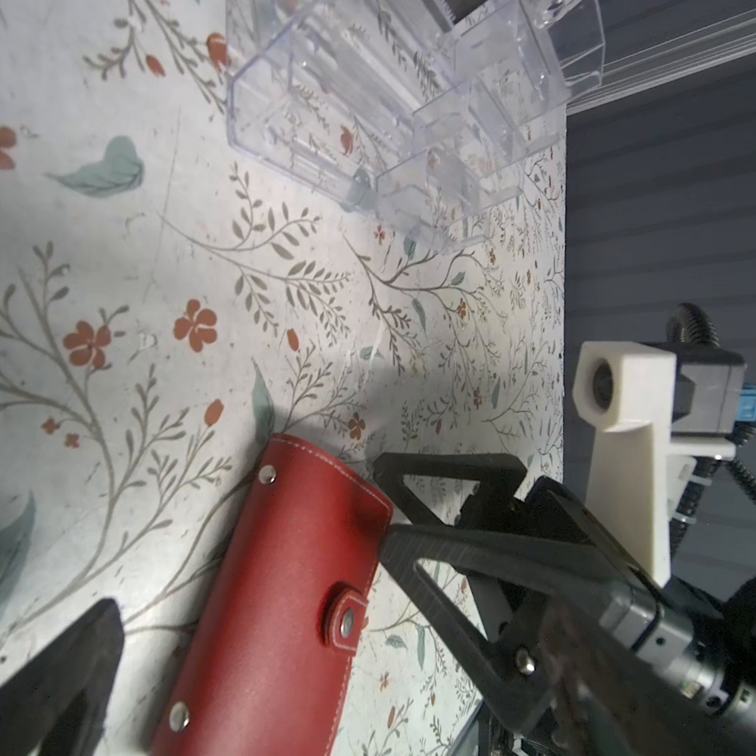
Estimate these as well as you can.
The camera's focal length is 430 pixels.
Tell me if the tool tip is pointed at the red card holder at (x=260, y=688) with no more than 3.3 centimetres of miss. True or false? false
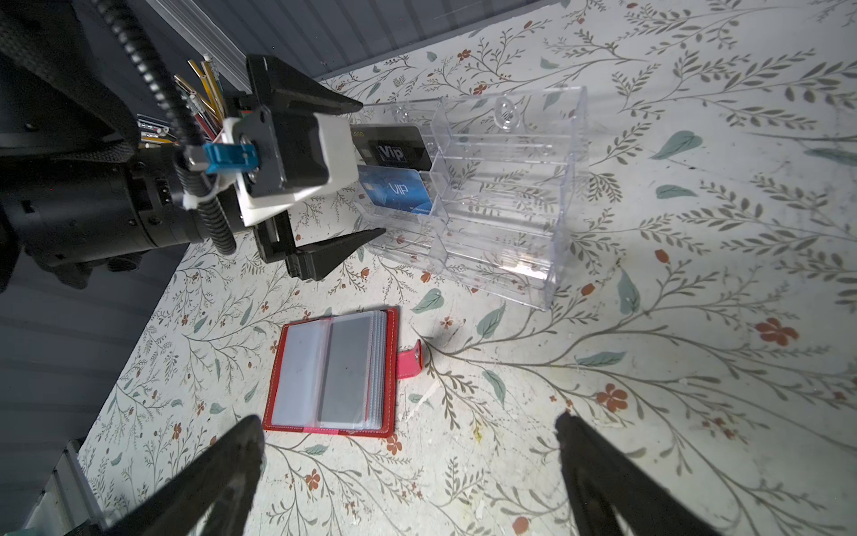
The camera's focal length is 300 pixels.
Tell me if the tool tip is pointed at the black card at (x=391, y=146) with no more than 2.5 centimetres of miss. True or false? false
